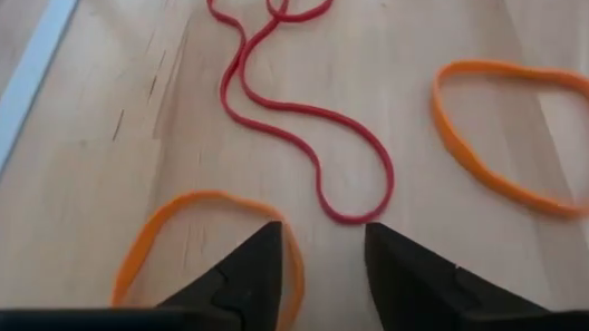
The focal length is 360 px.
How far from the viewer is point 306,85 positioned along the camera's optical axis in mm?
143

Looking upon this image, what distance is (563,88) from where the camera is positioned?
0.129 metres

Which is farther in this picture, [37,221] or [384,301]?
[37,221]

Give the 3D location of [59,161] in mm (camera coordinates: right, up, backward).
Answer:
(-92, 2, -140)

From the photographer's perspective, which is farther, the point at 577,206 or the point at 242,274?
the point at 577,206

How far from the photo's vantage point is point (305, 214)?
11.7cm

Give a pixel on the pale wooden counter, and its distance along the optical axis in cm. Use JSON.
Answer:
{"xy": [78, 142], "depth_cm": 14.3}

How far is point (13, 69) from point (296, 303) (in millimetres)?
171

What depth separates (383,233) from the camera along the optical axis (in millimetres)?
94

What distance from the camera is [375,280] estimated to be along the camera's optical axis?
9.5 centimetres

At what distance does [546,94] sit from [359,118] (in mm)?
66

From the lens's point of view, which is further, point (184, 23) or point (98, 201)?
point (184, 23)

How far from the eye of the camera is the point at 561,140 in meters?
0.119

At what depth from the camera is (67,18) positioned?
182 mm

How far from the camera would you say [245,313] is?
0.061 m

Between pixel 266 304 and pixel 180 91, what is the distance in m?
0.102

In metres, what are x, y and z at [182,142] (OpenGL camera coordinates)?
(-0.042, 0.009, -0.137)

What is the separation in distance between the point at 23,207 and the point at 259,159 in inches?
3.51
